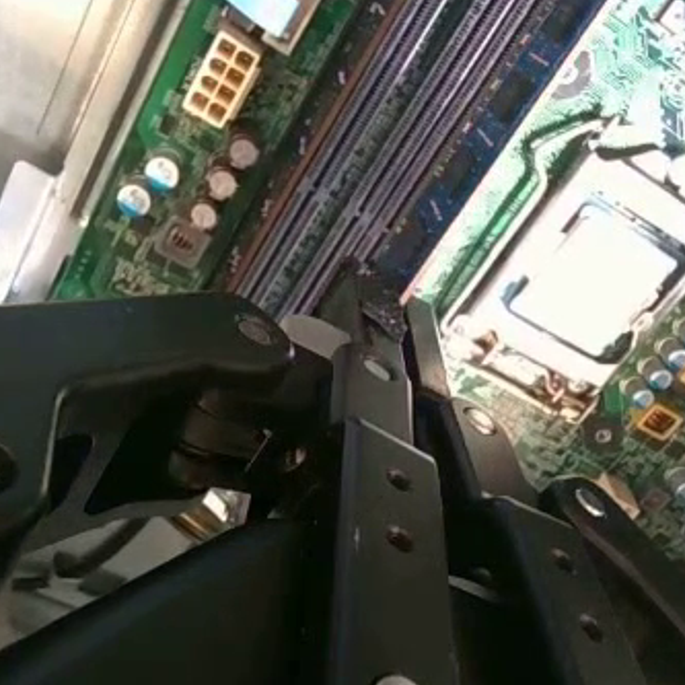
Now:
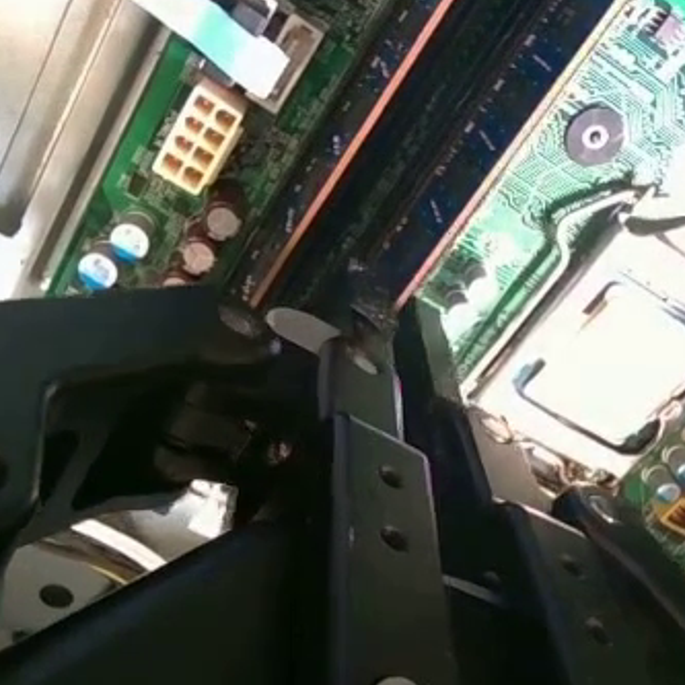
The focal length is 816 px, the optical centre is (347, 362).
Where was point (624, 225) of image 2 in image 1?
[594, 151]
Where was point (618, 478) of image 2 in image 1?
[598, 387]
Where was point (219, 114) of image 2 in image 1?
[239, 55]
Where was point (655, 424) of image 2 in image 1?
[629, 335]
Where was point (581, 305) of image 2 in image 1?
[558, 225]
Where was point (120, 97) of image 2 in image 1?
[150, 48]
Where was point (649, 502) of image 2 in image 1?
[627, 412]
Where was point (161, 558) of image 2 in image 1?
hidden
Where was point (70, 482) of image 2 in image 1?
on the gripper
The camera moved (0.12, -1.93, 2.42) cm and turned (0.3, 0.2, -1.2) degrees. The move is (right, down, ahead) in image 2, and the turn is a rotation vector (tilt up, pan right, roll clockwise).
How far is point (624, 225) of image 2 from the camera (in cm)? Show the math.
In image 1: (594, 151)
Lens distortion: small
With the camera's turn undone = (594, 151) rotated by (-0.3, -0.2, 1.2) degrees = (595, 161)
Disparity in y = 161 - 225 = -64 px
Pixels from centre = 161 - 362 = -201 px
Depth = (focal length * move down - pixels from centre * move ahead) / disparity = (816 * (-1.93) - (-201) * 2.42) / (-64) = (-1574.88 - (-486.42)) / (-64) = -1088.46 / (-64) = 17.0 cm
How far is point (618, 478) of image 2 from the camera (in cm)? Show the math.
In image 1: (598, 387)
Lens distortion: small
With the camera's turn undone = (598, 387) rotated by (-0.3, -0.2, 1.2) degrees = (594, 396)
Disparity in y = 396 - 478 = -82 px
Pixels from centre = 396 - 362 = 34 px
Depth = (focal length * move down - pixels from centre * move ahead) / disparity = (816 * (-1.93) - 34 * 2.42) / (-82) = (-1574.88 - 82.28) / (-82) = -1657.16 / (-82) = 20.2 cm
